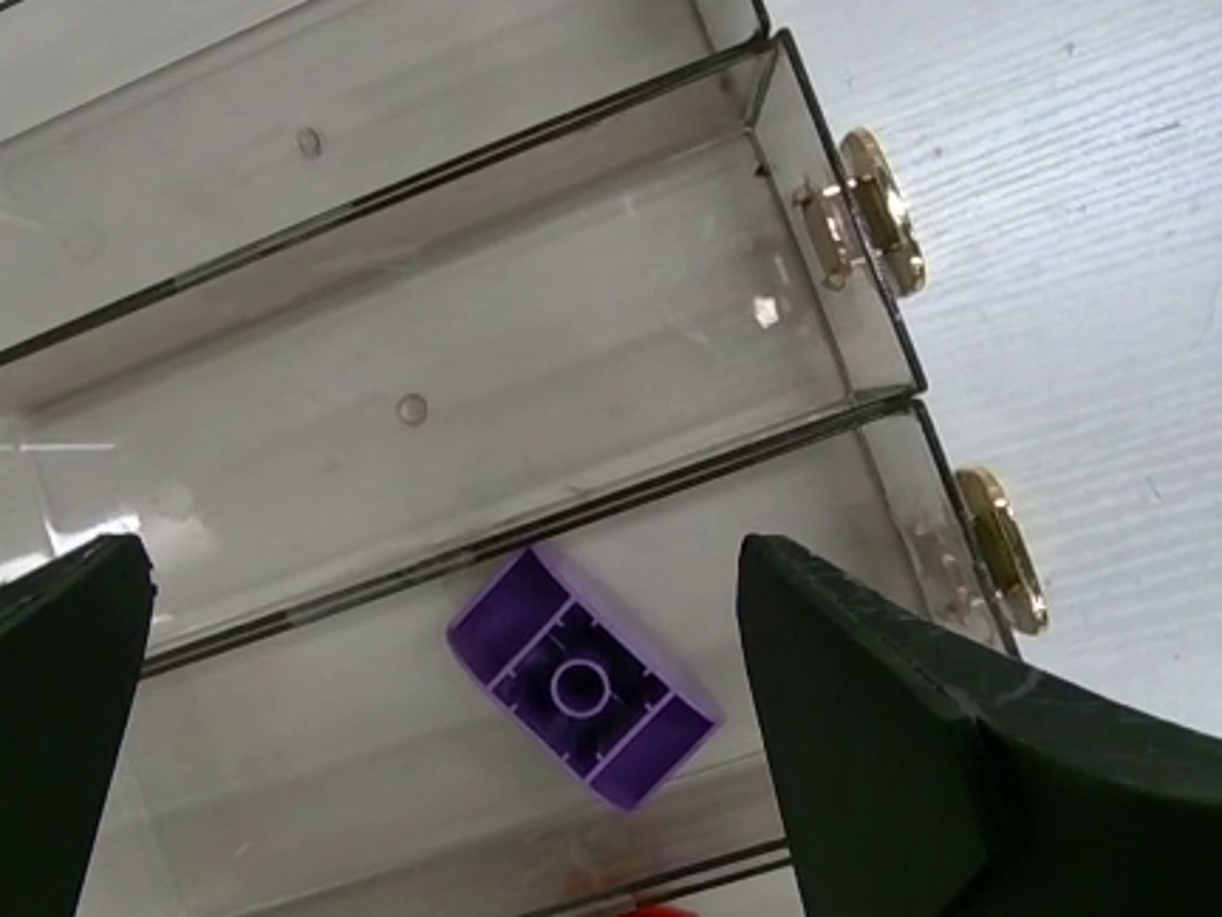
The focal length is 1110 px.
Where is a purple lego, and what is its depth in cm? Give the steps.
Position in the image: (578, 677)
Opposite edges: (487, 589), (676, 769)
Span in pixels = √((676 − 487)² + (769 − 589)²) = 261 px
Real span ≈ 6.1 cm
Distance from the camera = focal length × real span ÷ span in pixels = 1110 × 6.1 ÷ 261 = 25.9 cm
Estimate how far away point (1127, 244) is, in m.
0.272
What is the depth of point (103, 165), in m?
0.315
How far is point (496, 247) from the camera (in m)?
0.296
